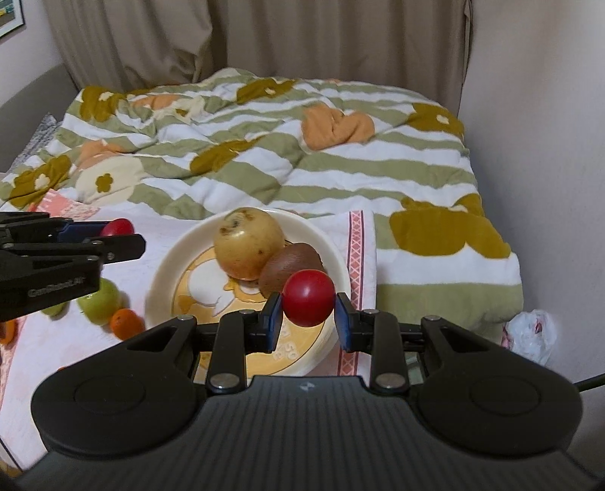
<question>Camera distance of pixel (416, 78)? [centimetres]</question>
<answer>roughly 112.6 centimetres</answer>
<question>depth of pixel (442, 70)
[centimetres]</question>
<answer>roughly 102.6 centimetres</answer>
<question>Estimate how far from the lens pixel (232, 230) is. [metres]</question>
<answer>roughly 0.259 metres</answer>
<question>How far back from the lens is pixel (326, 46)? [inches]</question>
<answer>roughly 42.1 inches</answer>
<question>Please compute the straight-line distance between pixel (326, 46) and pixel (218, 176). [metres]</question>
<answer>roughly 0.890 metres</answer>
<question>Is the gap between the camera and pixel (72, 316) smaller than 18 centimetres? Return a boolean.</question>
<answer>false</answer>
